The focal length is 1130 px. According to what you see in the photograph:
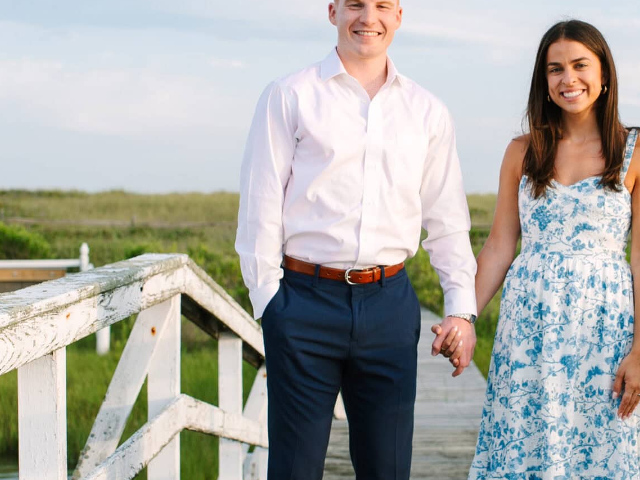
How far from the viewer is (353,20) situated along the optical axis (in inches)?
109

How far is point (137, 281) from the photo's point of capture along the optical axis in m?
3.16

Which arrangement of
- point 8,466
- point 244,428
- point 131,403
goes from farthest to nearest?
point 8,466 > point 244,428 > point 131,403

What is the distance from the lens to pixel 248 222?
2.74 meters

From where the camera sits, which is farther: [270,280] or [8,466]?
[8,466]

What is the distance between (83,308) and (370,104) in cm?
84

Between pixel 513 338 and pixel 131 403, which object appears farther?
pixel 131 403

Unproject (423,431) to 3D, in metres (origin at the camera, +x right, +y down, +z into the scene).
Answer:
(0.64, 1.18, 6.91)

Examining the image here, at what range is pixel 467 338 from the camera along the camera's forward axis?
9.35ft

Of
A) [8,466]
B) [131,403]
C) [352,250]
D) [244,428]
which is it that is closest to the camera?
[352,250]

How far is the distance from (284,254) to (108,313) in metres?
0.48

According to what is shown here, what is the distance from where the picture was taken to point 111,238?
102 ft

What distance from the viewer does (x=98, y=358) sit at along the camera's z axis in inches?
461

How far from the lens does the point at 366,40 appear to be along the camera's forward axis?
2.76m

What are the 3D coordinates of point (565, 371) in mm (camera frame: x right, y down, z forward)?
(599, 321, 2712)

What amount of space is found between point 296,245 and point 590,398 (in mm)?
810

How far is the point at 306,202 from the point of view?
2.75m

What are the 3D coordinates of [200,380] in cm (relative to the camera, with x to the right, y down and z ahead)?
(-106, 126, 1030)

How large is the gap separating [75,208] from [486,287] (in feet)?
171

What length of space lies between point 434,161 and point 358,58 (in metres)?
0.34

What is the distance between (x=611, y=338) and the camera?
271 centimetres

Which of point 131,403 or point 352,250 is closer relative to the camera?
point 352,250

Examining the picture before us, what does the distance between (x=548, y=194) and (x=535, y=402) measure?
1.72ft
